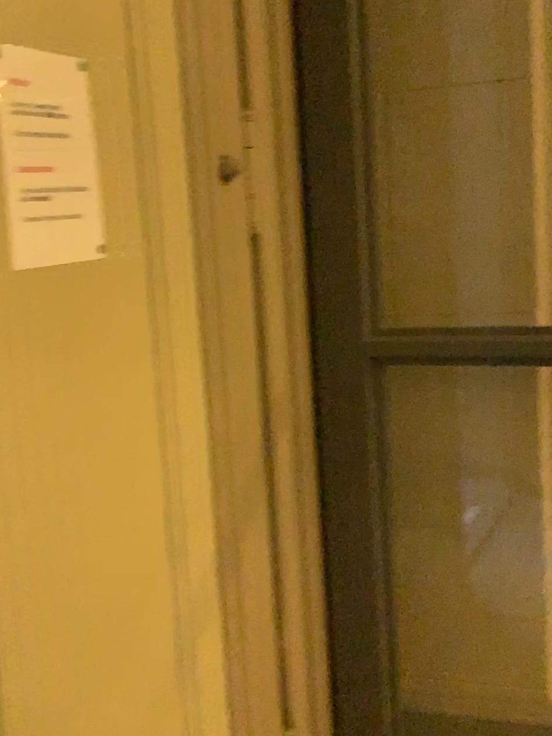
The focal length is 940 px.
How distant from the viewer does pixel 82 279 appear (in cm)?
144

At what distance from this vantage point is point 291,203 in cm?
200

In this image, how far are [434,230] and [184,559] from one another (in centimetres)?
94

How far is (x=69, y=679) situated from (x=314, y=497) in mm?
813

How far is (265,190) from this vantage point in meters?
1.99

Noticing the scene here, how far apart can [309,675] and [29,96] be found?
4.78 feet

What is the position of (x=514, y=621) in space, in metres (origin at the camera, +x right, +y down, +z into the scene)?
(0.57, 0.60, 2.27)

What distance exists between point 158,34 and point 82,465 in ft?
2.44

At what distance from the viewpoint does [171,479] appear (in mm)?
1691

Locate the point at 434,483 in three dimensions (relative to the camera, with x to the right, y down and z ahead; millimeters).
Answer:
(373, 272, 2238)

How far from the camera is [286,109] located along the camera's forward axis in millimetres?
1983

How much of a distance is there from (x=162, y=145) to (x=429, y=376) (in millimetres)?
892

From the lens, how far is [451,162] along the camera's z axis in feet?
6.88

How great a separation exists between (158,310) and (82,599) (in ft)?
1.62

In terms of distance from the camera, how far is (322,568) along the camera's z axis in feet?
7.09

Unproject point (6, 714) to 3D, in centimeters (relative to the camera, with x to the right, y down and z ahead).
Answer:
(-37, 47, 130)

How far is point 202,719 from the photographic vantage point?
1802mm

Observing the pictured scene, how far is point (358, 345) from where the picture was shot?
211 cm
